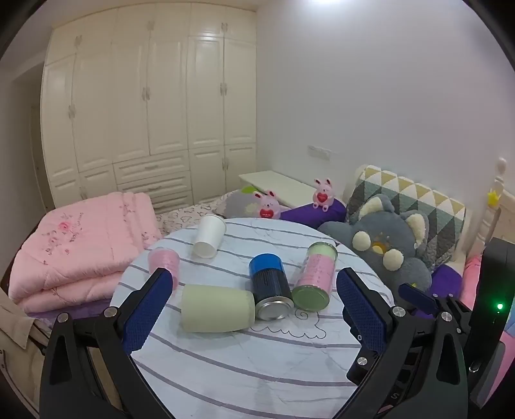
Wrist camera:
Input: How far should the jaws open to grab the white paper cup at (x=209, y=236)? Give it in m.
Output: roughly 0.060 meters
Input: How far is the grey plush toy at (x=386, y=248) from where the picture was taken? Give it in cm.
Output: roughly 69.1 centimeters
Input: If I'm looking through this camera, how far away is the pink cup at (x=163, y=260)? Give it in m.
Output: roughly 0.341 meters
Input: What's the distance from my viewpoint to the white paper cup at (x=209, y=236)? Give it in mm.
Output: roughly 428 millimeters
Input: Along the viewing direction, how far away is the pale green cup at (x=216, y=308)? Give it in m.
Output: roughly 0.249 meters
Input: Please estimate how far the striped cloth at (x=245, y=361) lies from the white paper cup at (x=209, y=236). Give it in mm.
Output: roughly 272 millimeters
